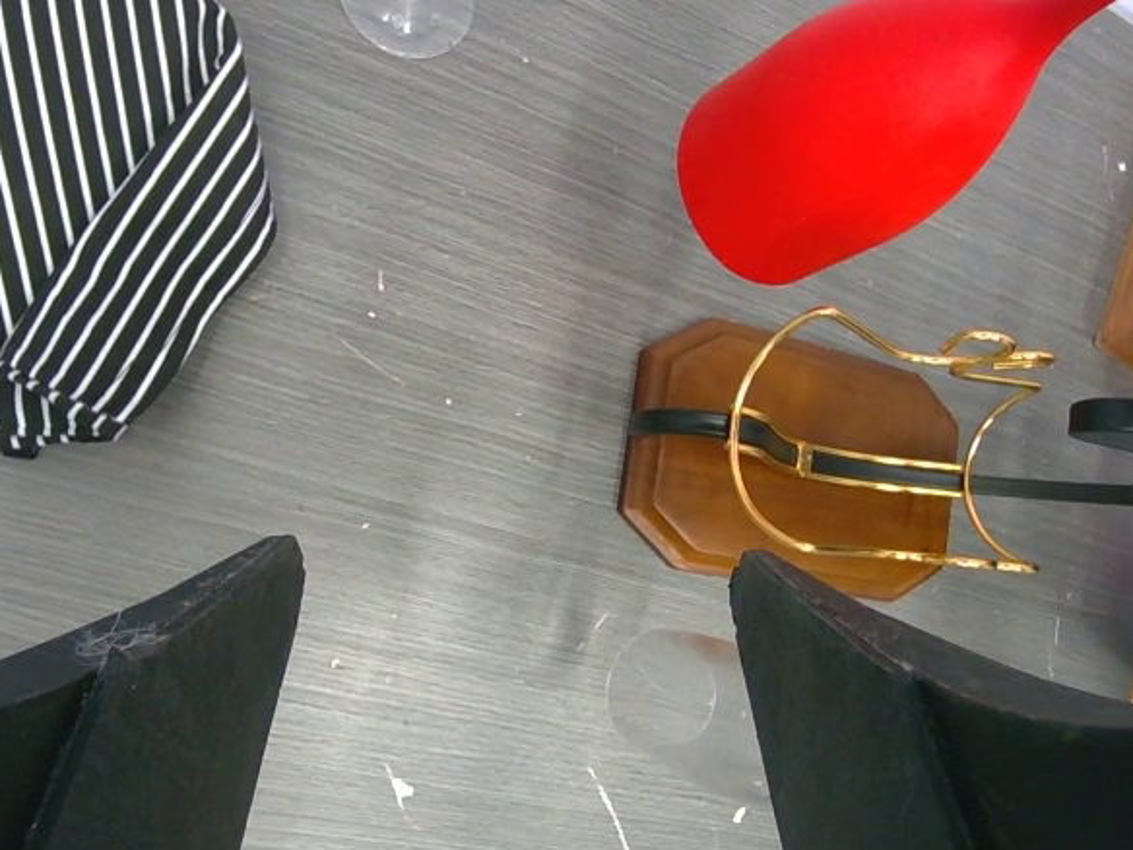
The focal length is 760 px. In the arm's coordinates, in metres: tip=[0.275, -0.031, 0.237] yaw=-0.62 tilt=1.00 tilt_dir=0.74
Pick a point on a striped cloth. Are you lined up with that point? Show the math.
Striped cloth: pixel (63, 195)
Where the gripper would land if lowered straight down: (379, 541)
Error right in the image ~ -0.136 m
Error up in the image ~ 0.142 m
Image right, in the arm's axes = (cos(yaw), sin(yaw)) = (cos(-0.62), sin(-0.62)) = (0.814, -0.581)
Image up, in the arm's axes = (-sin(yaw), cos(yaw)) = (0.581, 0.814)
Move = error right * image right + error up * image up = -0.136 * (0.814, -0.581) + 0.142 * (0.581, 0.814) = (-0.028, 0.195) m
New position = tip + move = (0.275, -0.031) + (-0.028, 0.195) = (0.247, 0.164) m
Length of the move = sqrt((-0.028)**2 + 0.195**2) = 0.197 m
Lined up (within 0.02 m)? 0.197 >= 0.02, so no
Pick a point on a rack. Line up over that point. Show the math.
Rack: pixel (875, 457)
Where the gripper would land if lowered straight down: (379, 541)
Error right in the image ~ 0.268 m
Error up in the image ~ 0.048 m
Image right, in the arm's axes = (cos(yaw), sin(yaw)) = (cos(-0.62), sin(-0.62)) = (0.814, -0.581)
Image up, in the arm's axes = (-sin(yaw), cos(yaw)) = (0.581, 0.814)
Move = error right * image right + error up * image up = 0.268 * (0.814, -0.581) + 0.048 * (0.581, 0.814) = (0.246, -0.117) m
New position = tip + move = (0.275, -0.031) + (0.246, -0.117) = (0.521, -0.148) m
Length of the move = sqrt(0.246**2 + (-0.117)**2) = 0.272 m
Already lined up (within 0.02 m)? 0.272 >= 0.02, so no
